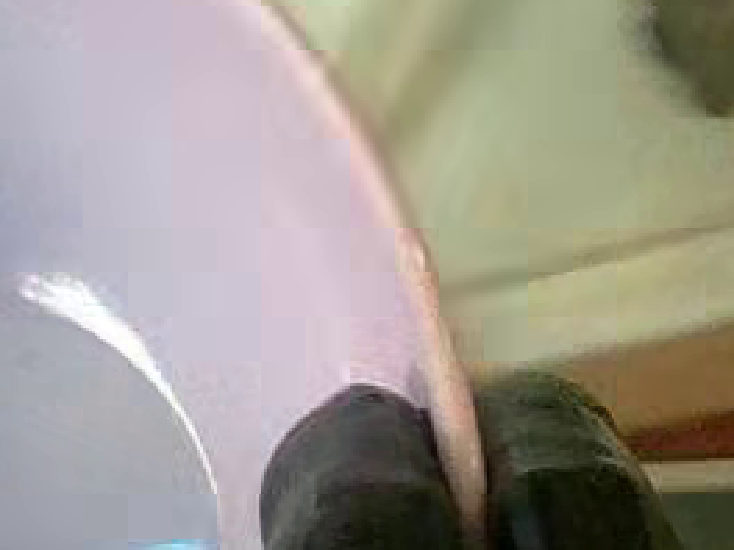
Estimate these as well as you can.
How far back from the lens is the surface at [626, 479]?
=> 0.073 metres
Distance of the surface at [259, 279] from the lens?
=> 0.110 metres
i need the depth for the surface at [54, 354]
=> 0.128 metres
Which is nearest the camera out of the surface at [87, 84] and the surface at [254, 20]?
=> The surface at [254, 20]
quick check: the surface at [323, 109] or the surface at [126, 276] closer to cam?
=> The surface at [323, 109]
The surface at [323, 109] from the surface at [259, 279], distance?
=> 0.028 metres
